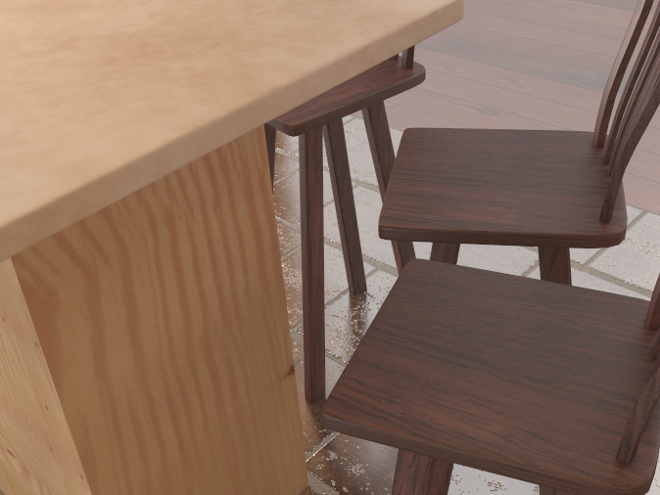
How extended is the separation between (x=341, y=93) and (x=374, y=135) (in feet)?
0.63

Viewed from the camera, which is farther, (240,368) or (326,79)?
(240,368)

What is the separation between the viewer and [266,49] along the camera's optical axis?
1.22 m

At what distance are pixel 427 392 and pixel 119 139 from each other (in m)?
0.54

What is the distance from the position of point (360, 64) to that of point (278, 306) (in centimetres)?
74

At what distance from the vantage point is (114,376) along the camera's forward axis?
5.05ft

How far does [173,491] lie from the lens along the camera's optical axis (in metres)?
1.78

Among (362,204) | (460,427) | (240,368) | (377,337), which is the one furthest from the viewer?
(362,204)

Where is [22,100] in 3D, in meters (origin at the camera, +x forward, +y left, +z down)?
(1.14, 0.41, -0.20)

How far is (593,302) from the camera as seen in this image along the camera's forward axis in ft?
4.40

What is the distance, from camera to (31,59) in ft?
4.14

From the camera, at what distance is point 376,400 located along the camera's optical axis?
3.93 ft

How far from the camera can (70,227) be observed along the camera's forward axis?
1358 mm

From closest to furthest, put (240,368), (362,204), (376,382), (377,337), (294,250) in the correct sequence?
(376,382) → (377,337) → (240,368) → (294,250) → (362,204)

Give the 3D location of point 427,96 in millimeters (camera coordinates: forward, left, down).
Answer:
(3996, -440, -686)

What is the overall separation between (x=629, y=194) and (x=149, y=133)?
8.25 ft

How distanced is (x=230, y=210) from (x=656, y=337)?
2.52 ft

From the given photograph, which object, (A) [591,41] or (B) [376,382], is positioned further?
(A) [591,41]

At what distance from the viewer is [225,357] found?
5.75 feet

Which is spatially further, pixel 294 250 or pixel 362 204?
pixel 362 204

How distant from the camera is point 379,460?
87.5 inches

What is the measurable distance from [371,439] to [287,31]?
0.59 meters

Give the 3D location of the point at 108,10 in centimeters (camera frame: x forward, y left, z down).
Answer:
(142, 37, -39)
